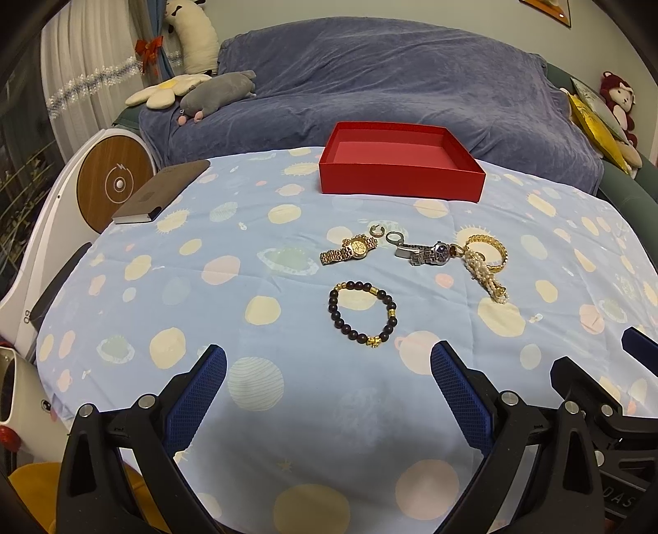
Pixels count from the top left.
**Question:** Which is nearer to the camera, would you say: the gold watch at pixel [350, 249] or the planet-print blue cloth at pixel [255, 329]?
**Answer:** It's the planet-print blue cloth.

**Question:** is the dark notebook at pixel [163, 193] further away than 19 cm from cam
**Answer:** Yes

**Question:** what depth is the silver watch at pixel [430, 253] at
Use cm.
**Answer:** About 25.0 cm from the camera.

